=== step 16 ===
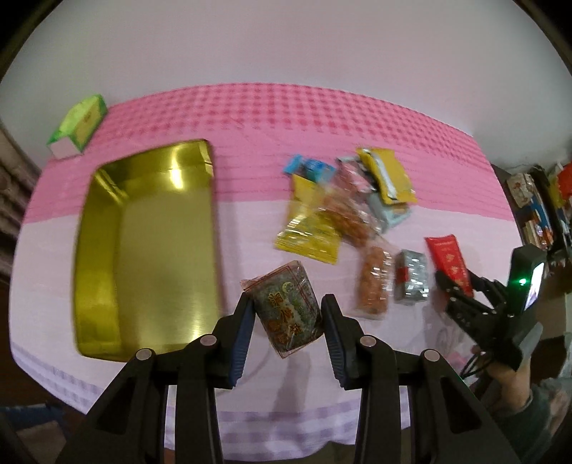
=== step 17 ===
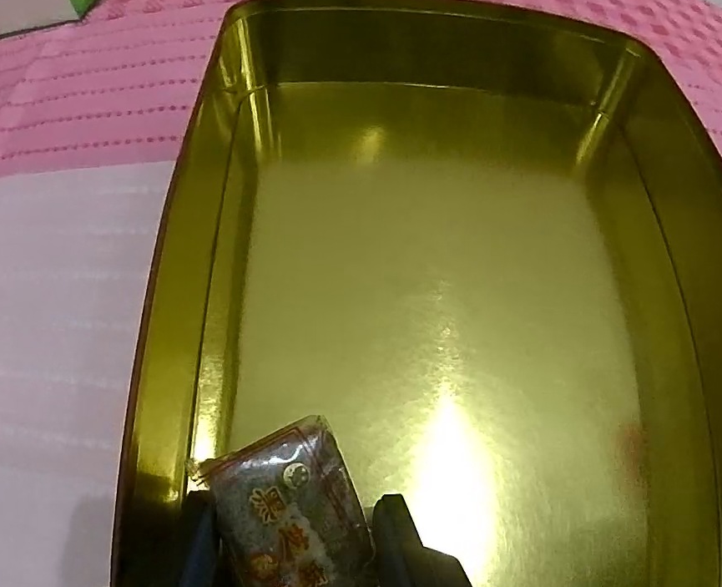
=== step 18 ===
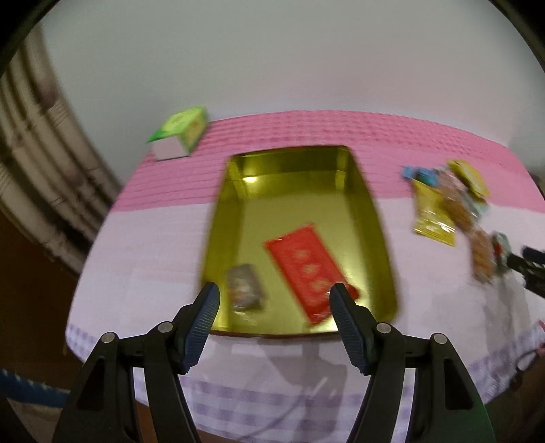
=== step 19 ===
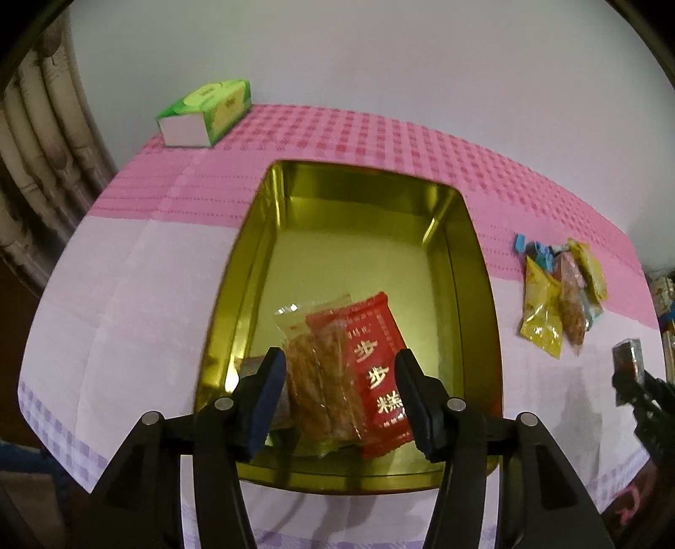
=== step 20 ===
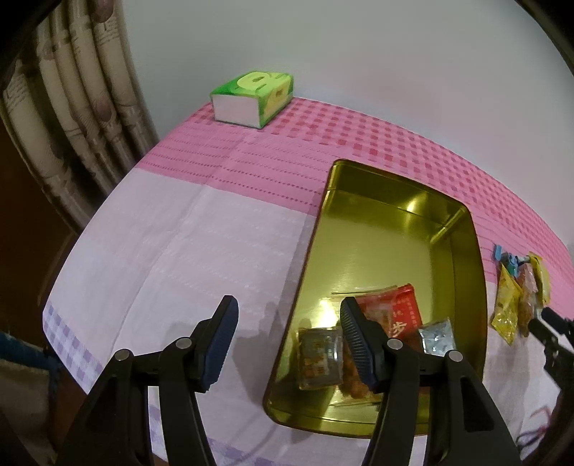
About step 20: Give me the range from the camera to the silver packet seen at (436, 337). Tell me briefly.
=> Close to 13.2 cm.
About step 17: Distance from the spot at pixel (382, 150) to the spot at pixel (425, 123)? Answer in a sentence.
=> I'd say 2.5 cm.
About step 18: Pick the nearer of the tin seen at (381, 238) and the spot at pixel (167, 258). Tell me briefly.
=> Closer: the tin seen at (381, 238)
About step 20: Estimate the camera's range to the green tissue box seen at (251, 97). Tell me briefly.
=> Roughly 27.4 cm.
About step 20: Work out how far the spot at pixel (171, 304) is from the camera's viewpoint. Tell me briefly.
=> 17.7 cm, roughly.
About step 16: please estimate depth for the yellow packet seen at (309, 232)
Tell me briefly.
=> Approximately 24.9 cm.
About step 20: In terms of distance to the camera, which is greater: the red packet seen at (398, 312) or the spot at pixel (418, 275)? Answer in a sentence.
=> The spot at pixel (418, 275) is the farther one.
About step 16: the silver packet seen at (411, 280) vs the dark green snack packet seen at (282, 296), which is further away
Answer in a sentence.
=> The silver packet is further.
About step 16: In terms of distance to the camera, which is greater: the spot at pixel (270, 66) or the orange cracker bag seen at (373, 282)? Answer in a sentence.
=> The spot at pixel (270, 66) is the farther one.
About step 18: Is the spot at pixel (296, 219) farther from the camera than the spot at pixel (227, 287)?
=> yes
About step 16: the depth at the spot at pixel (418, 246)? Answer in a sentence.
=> It's 27.5 cm away.
